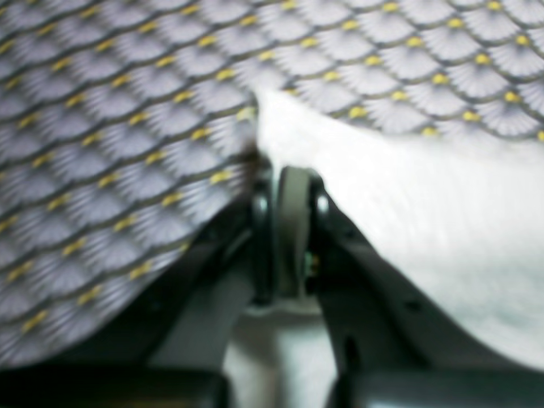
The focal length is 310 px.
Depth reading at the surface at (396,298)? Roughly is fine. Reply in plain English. Somewhere near 6 cm.
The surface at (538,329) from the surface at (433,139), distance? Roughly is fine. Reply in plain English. It comes to 10 cm.
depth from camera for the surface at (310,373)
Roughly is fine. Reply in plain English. I'd say 13 cm.
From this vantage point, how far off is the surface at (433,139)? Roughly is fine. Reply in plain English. It's 16 cm away.
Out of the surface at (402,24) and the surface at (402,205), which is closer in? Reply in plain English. The surface at (402,205) is closer to the camera.
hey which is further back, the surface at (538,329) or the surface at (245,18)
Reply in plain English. The surface at (245,18) is further.
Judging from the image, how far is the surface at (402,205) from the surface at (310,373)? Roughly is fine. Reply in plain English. Best guess: 9 cm.
